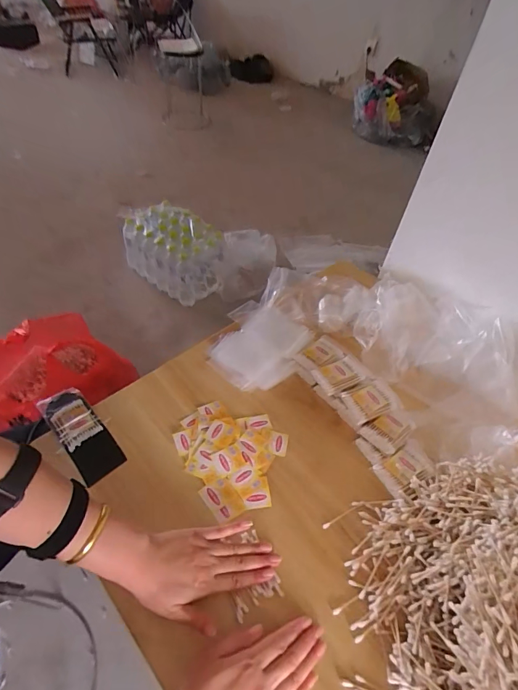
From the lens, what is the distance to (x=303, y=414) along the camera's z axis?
2.131 ft

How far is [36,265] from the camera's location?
1.546 metres

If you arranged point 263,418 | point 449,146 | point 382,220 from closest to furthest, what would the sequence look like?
point 263,418
point 449,146
point 382,220

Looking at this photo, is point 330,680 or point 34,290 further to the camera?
point 34,290

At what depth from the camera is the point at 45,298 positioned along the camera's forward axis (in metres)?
1.478

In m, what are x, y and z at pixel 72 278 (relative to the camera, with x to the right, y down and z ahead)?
(-0.763, -0.274, 1.556)

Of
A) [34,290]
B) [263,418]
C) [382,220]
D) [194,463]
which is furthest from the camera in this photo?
[382,220]

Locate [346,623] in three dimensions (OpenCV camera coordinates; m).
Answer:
(0.105, 0.332, 0.453)

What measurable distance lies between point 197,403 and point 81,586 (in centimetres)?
59.4

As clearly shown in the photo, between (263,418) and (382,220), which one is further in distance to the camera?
(382,220)

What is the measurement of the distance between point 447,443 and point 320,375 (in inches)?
8.65

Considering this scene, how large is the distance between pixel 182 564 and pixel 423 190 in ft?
2.552

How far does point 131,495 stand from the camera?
0.539m

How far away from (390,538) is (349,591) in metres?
0.083

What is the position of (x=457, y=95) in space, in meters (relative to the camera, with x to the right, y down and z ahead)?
(0.329, -0.415, 0.631)

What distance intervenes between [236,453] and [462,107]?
2.237 feet

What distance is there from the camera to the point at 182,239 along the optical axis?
1449 millimetres

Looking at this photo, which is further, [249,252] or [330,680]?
[249,252]

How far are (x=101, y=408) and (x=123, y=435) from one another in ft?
0.211

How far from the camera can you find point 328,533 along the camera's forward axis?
0.521 m

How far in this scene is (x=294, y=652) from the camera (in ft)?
1.350

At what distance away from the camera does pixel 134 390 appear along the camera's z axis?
0.651 meters

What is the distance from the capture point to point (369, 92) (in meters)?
2.389
